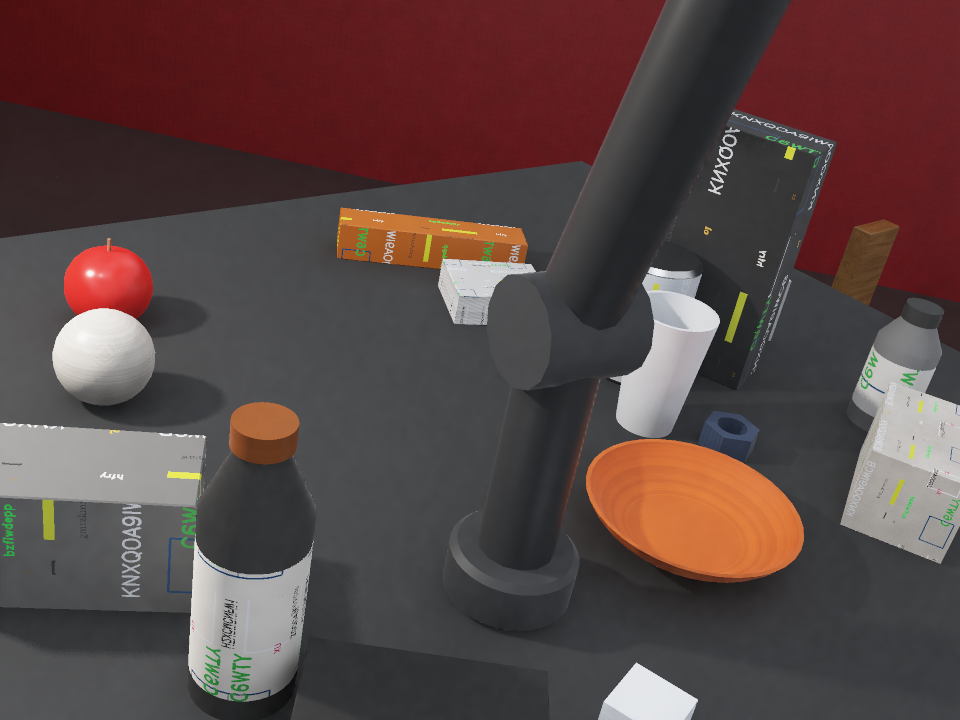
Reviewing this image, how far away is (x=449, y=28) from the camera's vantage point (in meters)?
3.493

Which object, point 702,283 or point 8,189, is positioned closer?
point 702,283

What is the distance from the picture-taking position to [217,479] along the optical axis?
47.8 cm

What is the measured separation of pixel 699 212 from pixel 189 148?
3144 mm

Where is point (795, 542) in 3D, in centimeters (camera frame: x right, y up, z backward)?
(20.7, -12.0, -69.3)

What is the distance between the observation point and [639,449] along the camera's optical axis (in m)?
0.762

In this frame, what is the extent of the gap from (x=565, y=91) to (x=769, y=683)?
3127mm

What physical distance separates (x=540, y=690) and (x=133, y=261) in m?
0.475

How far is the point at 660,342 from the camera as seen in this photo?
2.552 ft

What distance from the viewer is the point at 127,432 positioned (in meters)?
0.590

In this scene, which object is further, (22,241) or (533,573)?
(22,241)

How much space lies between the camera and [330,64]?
11.803 feet

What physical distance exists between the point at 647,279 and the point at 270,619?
45.3cm

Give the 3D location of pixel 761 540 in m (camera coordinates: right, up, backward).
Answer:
(0.191, -0.122, -0.717)

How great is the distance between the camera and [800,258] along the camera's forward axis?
12.194 ft

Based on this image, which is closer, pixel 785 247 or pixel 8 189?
pixel 785 247

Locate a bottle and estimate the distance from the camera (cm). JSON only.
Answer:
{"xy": [251, 570], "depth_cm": 47.7}

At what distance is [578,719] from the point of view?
22.24 inches
